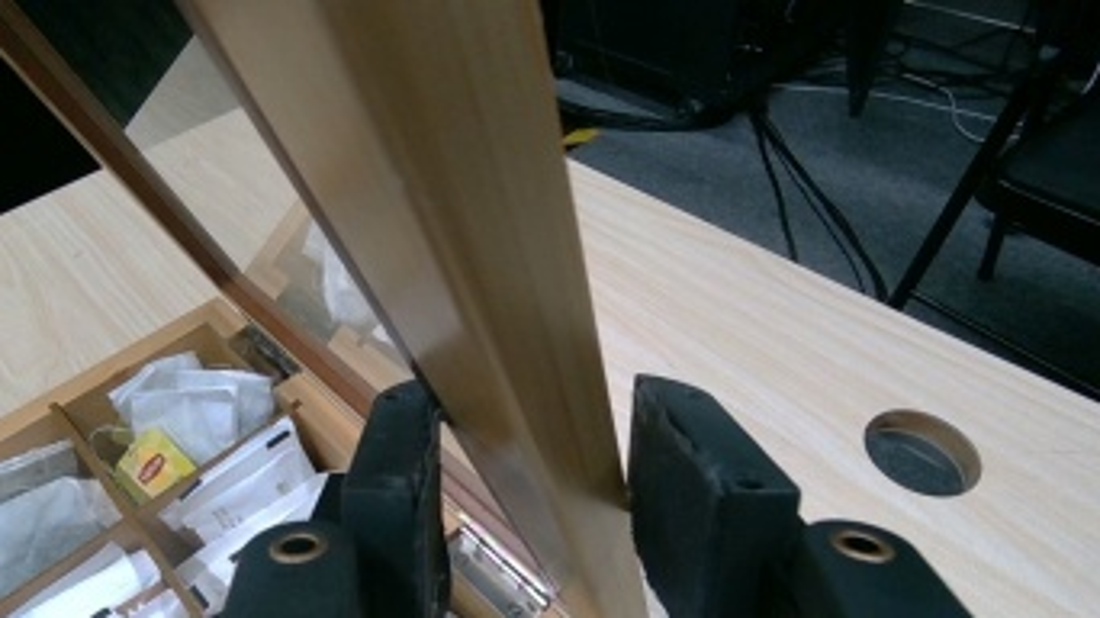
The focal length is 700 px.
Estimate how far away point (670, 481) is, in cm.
8.5
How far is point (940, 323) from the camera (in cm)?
121.6
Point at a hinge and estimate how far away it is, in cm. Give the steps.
Pixel: (503, 580)
Edges: (456, 535), (537, 617)
Size in the image = sqrt((537 - 456)^2 + (617 - 535)^2) = 115 px
Real size: about 3.6 cm
Depth = focal length * real size / size in the image = 700 * 3.6 / 115 = 21.9 cm
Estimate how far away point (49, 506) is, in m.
0.252
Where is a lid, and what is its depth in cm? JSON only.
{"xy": [394, 91], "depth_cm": 4.8}
